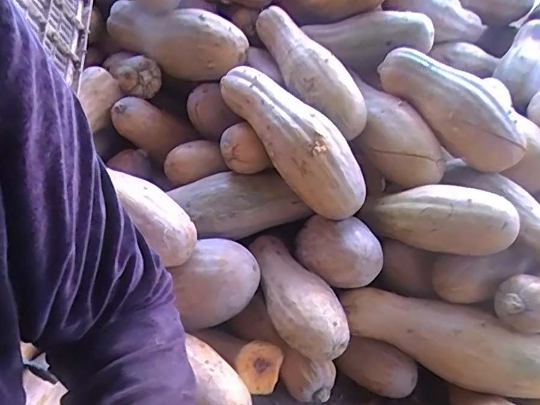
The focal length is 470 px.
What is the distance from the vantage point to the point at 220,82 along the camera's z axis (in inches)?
37.57

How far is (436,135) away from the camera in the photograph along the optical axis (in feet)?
2.90

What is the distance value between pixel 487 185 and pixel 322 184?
1.167 feet

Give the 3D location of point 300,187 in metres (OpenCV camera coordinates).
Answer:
(0.055, -0.027, 0.850)

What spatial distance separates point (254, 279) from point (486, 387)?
449 mm

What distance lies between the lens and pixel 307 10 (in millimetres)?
1031

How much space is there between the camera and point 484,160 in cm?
86.1

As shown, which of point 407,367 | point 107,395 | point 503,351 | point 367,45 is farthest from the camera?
point 367,45

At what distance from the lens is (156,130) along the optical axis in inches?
40.74

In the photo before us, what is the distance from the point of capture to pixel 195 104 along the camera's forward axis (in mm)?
1035

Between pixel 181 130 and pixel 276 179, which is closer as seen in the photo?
pixel 276 179

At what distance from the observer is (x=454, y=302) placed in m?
0.88

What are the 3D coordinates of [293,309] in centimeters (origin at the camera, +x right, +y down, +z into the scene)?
(4.1, 18.9, 82.5)

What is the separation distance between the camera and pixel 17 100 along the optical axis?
201mm

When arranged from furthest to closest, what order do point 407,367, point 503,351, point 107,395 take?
point 407,367, point 503,351, point 107,395

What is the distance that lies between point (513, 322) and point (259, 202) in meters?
0.51

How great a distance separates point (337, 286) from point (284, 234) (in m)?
0.18

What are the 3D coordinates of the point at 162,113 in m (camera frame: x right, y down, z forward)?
(-0.240, -0.198, 1.047)

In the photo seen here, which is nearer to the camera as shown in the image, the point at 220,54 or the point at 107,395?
the point at 107,395

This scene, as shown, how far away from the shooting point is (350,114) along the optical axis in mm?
895

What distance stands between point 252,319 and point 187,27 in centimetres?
62.8

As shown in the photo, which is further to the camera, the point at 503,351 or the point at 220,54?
the point at 220,54

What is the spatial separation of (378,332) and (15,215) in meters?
0.79
